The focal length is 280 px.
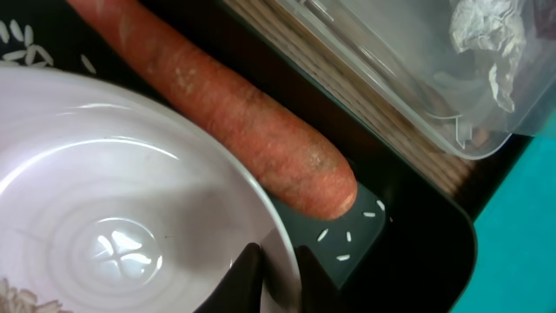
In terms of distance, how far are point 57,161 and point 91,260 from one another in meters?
0.044

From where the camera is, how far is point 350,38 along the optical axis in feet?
0.383

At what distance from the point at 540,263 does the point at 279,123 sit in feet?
0.642

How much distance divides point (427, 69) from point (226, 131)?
3.76 inches

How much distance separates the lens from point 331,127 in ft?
0.316

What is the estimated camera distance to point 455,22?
0.115 meters

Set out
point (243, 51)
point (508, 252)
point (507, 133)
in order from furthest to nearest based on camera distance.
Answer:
1. point (508, 252)
2. point (507, 133)
3. point (243, 51)

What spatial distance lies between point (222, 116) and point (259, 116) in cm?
1.2

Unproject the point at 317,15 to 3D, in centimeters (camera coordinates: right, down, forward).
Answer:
(1.5, -5.7, 11.2)

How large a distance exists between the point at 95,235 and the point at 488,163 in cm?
19.4

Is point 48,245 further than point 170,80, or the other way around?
point 48,245

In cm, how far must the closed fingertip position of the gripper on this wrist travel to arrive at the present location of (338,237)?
5.0

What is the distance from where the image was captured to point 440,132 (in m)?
0.133

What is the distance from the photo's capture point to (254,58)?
8.3 cm

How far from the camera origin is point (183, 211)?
122mm

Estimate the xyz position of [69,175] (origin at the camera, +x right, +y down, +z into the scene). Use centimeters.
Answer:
(-8.1, 0.7, 10.8)

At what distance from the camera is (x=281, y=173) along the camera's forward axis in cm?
9.6

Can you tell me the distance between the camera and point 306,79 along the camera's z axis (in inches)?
3.01

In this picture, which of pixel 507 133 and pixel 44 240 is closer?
pixel 44 240

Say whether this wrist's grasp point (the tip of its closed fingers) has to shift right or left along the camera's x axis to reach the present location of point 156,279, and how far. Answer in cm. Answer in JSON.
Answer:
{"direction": "left", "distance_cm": 5.3}

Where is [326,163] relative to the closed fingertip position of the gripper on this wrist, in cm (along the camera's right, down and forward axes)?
(1.7, -3.2, 0.1)

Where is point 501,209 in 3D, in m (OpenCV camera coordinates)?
(0.126, 0.029, 0.158)

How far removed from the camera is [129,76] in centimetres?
10.2

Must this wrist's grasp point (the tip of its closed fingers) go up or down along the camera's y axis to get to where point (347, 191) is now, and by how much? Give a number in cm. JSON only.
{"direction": "up", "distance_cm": 2.2}

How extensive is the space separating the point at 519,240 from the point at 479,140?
0.258ft

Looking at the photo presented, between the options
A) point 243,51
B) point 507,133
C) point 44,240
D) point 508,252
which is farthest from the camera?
point 508,252

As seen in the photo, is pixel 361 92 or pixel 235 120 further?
pixel 361 92
